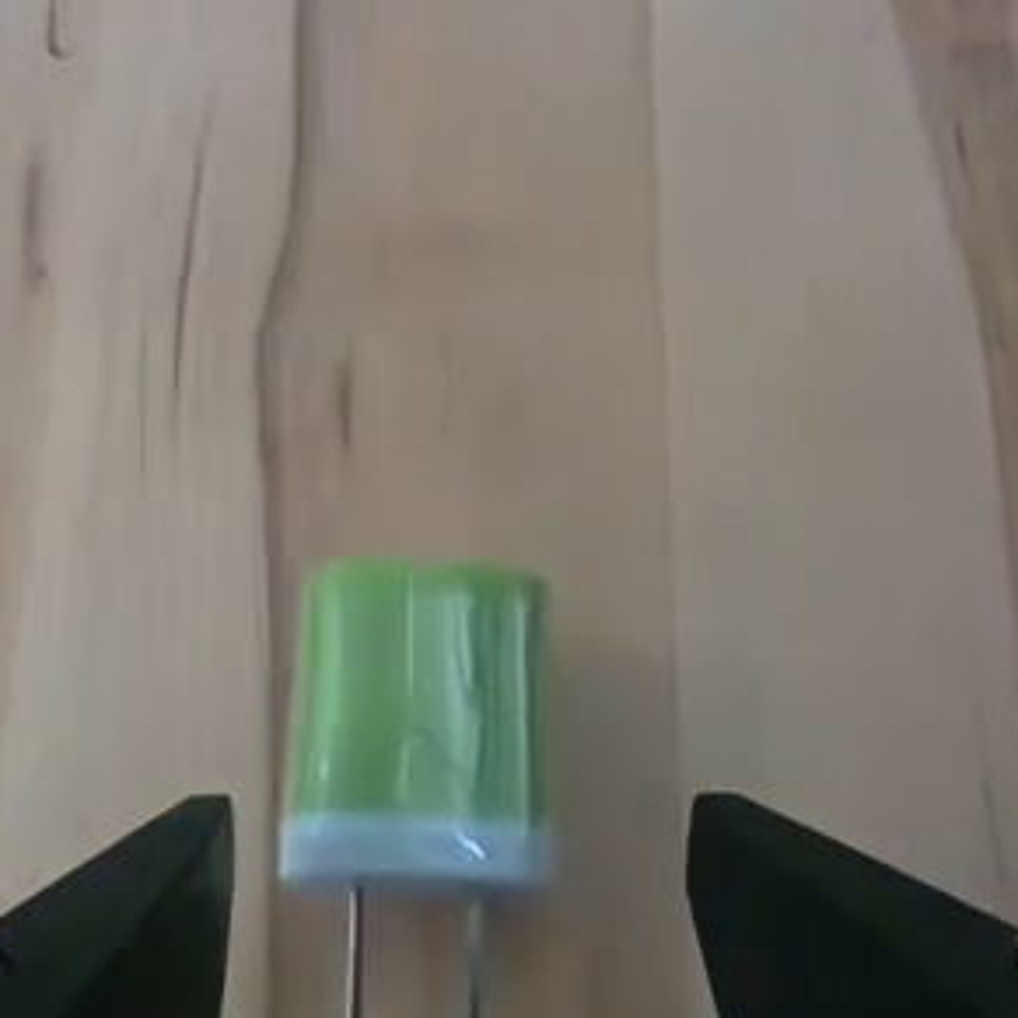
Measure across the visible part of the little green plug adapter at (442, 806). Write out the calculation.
Actual span ≈ 2.6 cm
Edge pixels: (290, 791), (544, 816)
Apparent span = √((544 - 290)² + (816 - 791)²) = 255 px
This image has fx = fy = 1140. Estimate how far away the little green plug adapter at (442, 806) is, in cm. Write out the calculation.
Distance from the camera = focal length · actual span / apparent span = 1140 · 2.6 / 255 = 11.6 cm
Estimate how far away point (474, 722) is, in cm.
11.4
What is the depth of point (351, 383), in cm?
15.7
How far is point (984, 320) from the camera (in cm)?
15.5
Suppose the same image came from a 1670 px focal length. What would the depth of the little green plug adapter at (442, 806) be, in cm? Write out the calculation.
Distance from the camera = focal length · actual span / apparent span = 1670 · 2.6 / 255 = 17.0 cm
